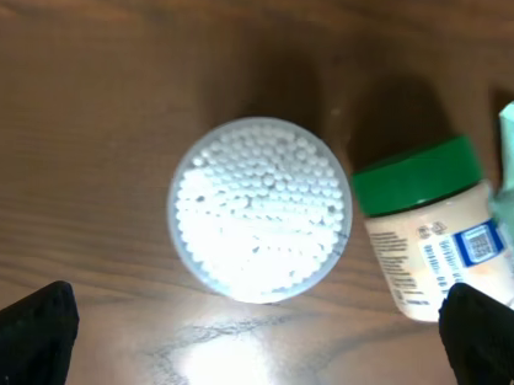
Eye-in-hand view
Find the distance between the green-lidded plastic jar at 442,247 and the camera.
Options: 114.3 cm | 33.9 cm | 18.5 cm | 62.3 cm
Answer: 18.5 cm
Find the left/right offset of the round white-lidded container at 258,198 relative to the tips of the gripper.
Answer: Right: 0.2 cm.
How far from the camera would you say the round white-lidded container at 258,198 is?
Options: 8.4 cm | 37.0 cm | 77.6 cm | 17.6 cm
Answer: 17.6 cm
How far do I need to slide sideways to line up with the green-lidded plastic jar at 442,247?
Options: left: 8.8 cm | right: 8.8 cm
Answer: right: 8.8 cm
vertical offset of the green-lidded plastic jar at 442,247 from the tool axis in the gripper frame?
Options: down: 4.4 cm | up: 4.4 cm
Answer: down: 4.4 cm
